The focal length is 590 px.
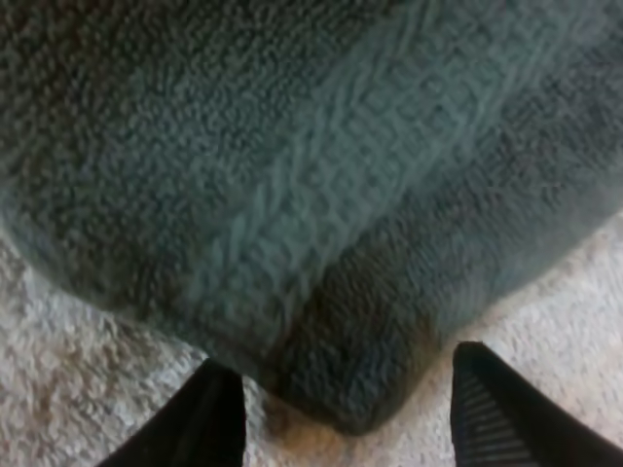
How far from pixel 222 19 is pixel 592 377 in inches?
4.69

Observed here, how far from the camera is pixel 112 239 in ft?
0.313

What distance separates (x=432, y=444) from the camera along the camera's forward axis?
0.139 meters

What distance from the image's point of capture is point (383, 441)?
0.135m

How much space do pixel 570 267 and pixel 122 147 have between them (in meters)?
0.098

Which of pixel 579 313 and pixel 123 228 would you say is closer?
pixel 123 228

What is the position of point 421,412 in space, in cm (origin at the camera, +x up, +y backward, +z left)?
(-3.8, -13.4, -2.2)

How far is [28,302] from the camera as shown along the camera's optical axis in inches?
4.12

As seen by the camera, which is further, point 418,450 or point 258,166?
point 418,450

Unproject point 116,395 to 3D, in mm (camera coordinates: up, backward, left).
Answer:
(-29, -113, 39)

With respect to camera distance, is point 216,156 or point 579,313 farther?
point 579,313

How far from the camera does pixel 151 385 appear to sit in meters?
0.115

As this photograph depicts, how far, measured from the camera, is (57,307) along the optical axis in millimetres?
106

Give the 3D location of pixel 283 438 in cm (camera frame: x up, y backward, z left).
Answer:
(-4.0, -12.4, 0.8)

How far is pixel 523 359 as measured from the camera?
14.0 cm

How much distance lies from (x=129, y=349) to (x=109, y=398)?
1.1 cm

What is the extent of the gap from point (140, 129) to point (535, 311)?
3.73 inches

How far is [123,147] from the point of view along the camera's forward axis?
9.4cm

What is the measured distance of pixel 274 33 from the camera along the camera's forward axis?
0.098m
